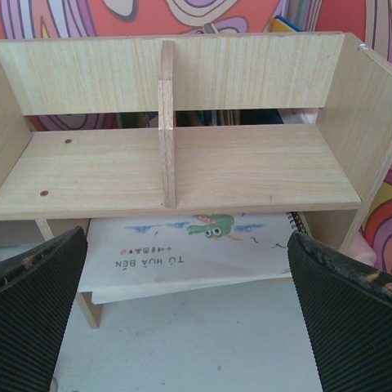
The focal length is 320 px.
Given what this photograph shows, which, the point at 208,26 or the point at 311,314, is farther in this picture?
the point at 208,26

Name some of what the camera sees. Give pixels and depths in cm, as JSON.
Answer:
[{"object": "crocodile notebook", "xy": [191, 250], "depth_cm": 41.3}]

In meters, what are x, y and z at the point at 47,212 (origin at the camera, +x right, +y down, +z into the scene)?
(-0.144, 0.015, 0.310)

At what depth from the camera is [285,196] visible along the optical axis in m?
0.321

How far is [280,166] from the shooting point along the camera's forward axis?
35.6 centimetres

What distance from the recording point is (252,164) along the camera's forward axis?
35.8 centimetres

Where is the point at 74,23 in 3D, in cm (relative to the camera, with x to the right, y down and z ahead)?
(-22.1, -31.4, 58.3)

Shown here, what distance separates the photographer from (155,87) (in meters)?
0.366

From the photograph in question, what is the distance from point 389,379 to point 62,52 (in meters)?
0.375

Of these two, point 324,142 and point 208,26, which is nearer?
point 324,142

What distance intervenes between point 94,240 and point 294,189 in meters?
0.263

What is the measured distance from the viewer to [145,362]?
1.451ft

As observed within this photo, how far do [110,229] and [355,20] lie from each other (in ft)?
1.512

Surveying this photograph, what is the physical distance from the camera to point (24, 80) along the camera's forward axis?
0.354 meters

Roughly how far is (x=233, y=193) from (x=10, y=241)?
18.34 inches

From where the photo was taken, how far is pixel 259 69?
0.357m

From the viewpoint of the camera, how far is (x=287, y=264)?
0.394 metres

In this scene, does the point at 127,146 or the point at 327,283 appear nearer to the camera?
the point at 327,283
